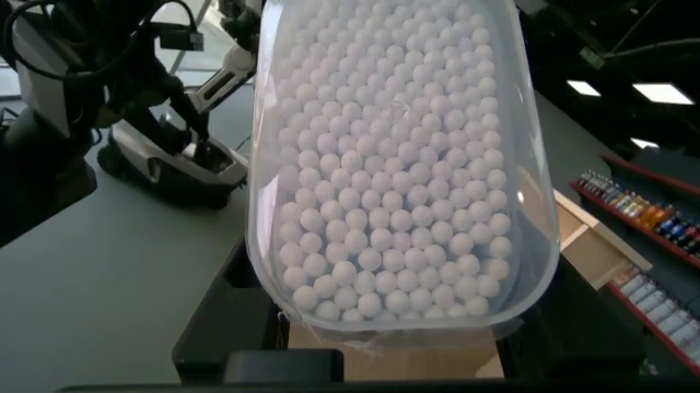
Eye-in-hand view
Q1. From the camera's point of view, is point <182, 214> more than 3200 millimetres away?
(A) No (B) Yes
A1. A

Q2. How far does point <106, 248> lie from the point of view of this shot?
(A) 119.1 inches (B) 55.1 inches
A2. B

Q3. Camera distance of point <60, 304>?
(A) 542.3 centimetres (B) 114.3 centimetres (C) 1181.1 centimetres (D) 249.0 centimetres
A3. B

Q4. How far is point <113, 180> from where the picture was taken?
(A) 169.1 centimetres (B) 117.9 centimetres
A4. A

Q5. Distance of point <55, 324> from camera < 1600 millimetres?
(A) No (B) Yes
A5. B

